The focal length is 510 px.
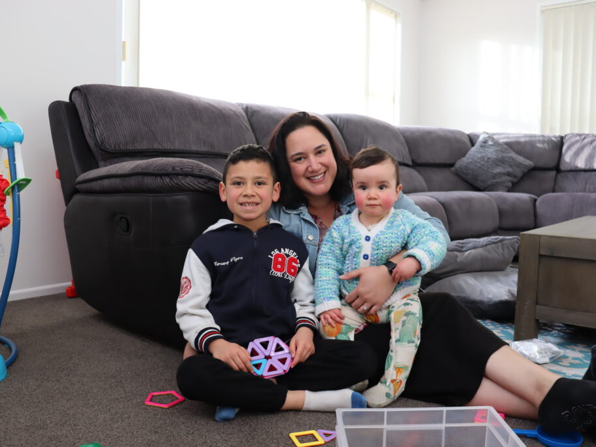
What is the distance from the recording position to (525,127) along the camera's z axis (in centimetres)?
519

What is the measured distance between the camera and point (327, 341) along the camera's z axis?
4.01 ft

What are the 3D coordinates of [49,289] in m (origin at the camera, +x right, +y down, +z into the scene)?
(-1.17, 0.31, 2.39)

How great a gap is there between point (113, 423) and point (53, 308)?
1.20 meters

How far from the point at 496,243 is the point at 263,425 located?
150 cm

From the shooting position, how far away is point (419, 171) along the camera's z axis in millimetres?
3780

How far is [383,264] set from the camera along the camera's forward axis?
1.30 m

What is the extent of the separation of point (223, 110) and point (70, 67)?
0.77 m

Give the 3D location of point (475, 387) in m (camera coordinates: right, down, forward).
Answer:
(0.40, 0.37, 1.16)

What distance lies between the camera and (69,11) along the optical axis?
7.81 feet

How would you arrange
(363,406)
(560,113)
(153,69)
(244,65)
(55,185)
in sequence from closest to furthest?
(363,406)
(55,185)
(153,69)
(244,65)
(560,113)

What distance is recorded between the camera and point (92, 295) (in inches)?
70.7

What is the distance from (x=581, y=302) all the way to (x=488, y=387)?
62 centimetres

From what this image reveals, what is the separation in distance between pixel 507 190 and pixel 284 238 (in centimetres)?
309

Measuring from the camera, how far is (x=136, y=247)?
1479 millimetres

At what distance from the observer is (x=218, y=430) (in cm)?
108

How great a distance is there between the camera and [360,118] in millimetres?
3393

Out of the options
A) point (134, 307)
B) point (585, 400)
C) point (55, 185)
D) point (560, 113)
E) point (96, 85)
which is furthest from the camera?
point (560, 113)

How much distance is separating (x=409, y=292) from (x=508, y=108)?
4.59 meters

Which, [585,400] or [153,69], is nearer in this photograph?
[585,400]

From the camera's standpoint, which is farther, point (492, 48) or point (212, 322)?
point (492, 48)

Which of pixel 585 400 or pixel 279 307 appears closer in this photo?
pixel 585 400

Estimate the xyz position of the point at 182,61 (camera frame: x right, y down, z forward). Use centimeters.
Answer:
(-69, -97, 306)
